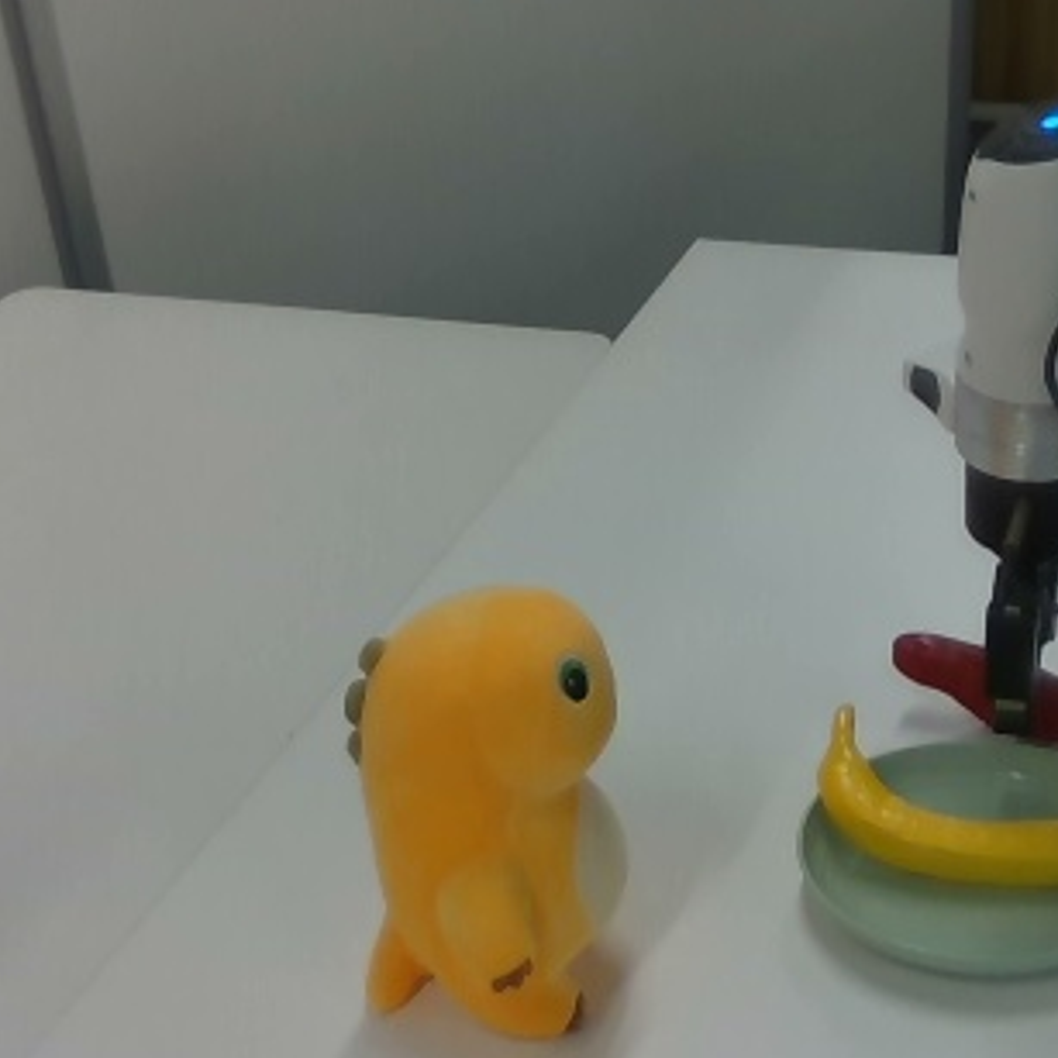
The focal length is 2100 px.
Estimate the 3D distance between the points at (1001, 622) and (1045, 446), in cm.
10.2
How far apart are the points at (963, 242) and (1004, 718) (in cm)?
28.3
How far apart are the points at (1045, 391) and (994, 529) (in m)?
0.097
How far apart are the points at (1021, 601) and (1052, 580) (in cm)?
3.7
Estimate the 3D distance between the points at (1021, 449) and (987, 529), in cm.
6.5
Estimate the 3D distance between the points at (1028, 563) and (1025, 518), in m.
0.029
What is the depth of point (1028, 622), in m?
1.135
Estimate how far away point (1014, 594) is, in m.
1.151
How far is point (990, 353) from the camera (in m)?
1.070
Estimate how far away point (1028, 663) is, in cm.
115.1
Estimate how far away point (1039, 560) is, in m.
1.144
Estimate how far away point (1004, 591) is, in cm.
115.9
